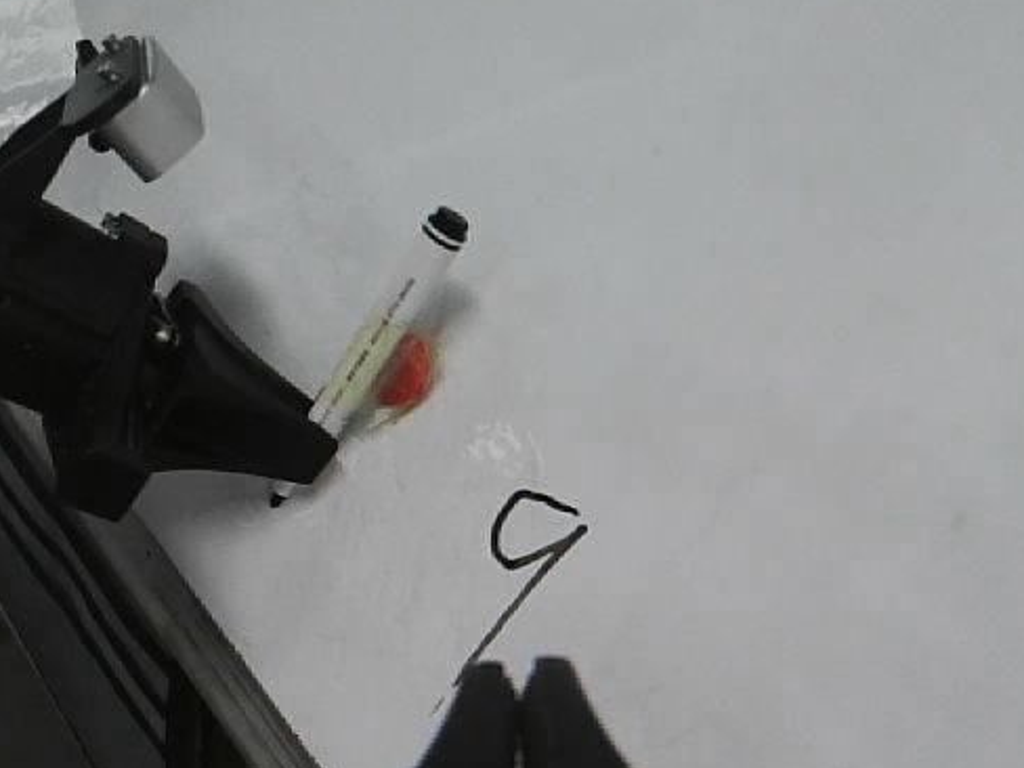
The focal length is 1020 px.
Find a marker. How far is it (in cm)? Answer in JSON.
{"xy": [441, 236], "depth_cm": 36.5}
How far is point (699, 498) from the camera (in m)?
0.32
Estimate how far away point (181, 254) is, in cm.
46.3
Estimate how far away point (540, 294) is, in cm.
36.9
